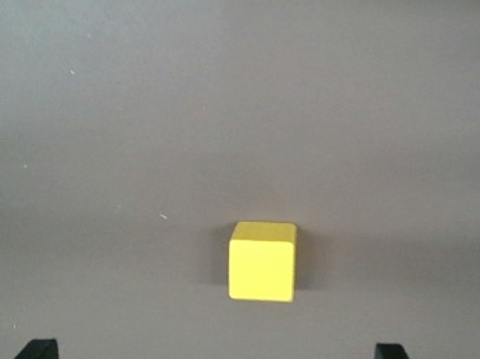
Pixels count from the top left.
The real width of the yellow block seen at (262, 261) is roughly 5 cm.
The yellow block seen at (262, 261) has a depth from the camera of 42 cm.
